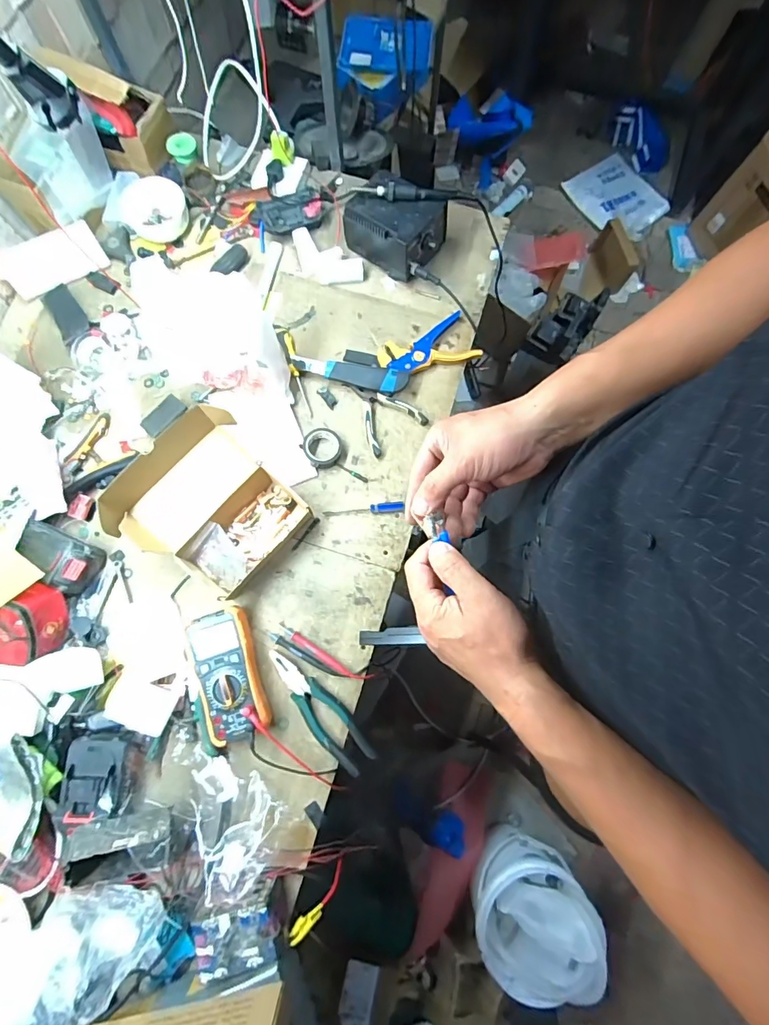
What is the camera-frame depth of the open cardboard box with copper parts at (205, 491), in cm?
63.4
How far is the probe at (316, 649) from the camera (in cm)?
64.6
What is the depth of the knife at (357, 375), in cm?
72.9
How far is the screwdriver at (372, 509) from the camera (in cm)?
69.5
